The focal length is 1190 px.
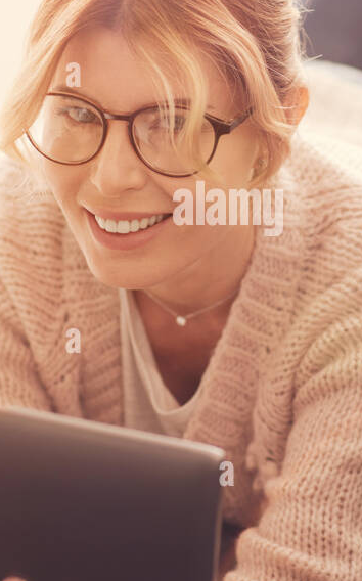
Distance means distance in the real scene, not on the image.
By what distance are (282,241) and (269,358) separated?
0.10 metres

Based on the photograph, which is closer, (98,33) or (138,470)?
(138,470)

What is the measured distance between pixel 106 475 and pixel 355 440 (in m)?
0.29

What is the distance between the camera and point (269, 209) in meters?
1.04

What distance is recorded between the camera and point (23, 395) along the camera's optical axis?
1.06 meters

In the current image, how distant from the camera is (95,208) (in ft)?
3.10

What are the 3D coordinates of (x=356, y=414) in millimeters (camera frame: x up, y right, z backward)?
(-100, 141, -957)

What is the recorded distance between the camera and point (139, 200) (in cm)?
94

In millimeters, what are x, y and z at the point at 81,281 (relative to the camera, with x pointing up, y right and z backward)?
(8, -89, -1075)

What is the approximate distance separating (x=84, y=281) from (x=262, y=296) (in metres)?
0.16

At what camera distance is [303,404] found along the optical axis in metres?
1.02

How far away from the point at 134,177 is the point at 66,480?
0.27m

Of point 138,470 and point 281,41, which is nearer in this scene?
point 138,470

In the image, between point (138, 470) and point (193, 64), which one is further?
point (193, 64)

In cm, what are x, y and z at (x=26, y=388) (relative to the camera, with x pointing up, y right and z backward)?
(-9, -14, -106)

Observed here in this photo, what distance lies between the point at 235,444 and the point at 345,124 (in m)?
0.54

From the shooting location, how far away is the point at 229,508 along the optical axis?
1.12m

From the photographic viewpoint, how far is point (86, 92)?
90 centimetres

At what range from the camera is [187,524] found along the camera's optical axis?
0.72 metres

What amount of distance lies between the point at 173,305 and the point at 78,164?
23cm

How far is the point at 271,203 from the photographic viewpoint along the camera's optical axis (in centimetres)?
104
